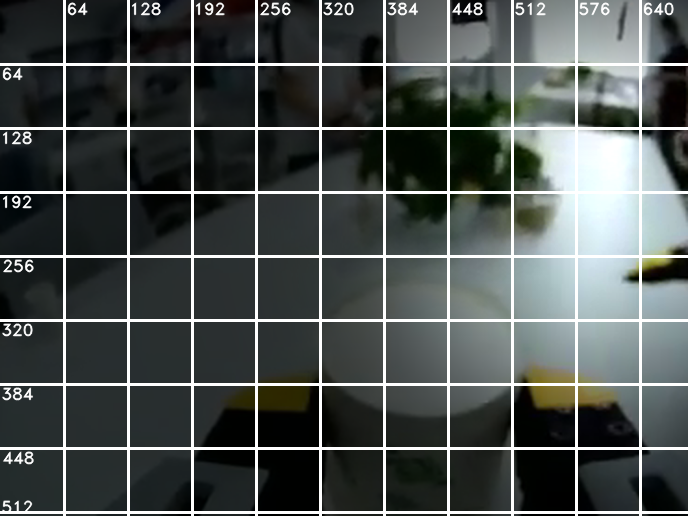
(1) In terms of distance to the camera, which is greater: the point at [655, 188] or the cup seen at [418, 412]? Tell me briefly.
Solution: It's the point at [655, 188].
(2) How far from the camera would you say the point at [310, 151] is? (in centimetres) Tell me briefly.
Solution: The depth is 149.0 cm.
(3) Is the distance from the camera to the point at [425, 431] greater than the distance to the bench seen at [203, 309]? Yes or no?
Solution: No
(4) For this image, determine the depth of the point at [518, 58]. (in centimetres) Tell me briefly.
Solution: 461.3 cm or so.
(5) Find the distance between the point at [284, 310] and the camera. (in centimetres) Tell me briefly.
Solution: Maybe 65.2 cm.
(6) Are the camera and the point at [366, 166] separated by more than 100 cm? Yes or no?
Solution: No
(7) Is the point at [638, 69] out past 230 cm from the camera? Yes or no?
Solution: Yes
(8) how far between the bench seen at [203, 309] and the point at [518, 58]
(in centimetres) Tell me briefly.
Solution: Looks like 554.0 cm.
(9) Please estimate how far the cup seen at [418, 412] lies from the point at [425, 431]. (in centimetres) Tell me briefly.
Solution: It comes to 0.6 cm.
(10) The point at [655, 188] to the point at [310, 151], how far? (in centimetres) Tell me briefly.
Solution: Just about 123.8 cm.
